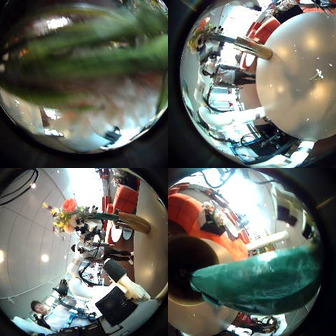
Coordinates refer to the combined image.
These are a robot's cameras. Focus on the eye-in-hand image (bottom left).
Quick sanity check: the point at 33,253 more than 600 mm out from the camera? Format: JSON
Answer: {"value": true}
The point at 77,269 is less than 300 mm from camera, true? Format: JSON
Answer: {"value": false}
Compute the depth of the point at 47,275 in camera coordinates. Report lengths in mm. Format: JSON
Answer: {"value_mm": 1955}
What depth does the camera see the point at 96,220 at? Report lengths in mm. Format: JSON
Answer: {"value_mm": 261}
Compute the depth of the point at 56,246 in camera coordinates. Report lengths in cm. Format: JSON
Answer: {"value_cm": 240.2}
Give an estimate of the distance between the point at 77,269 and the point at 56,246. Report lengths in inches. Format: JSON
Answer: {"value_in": 95.5}
